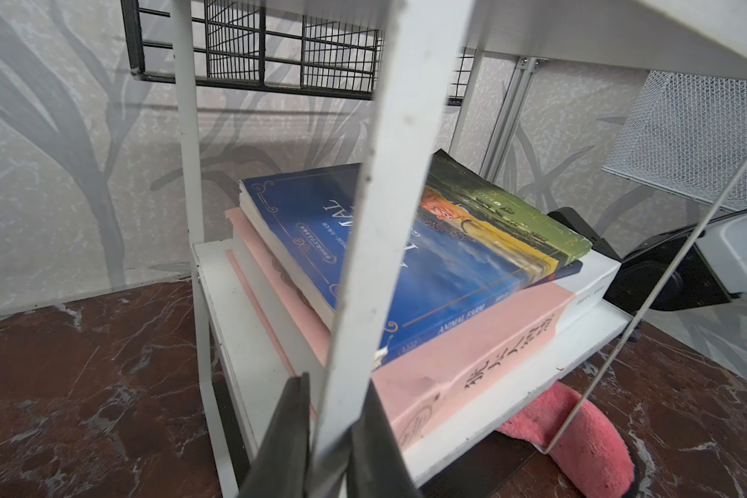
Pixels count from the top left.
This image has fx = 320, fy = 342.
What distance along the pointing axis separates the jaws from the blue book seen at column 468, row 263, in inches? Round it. 3
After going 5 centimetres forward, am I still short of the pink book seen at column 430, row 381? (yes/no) No.
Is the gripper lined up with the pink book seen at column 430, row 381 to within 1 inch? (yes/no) No.
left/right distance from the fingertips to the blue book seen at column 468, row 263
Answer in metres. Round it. right by 0.08
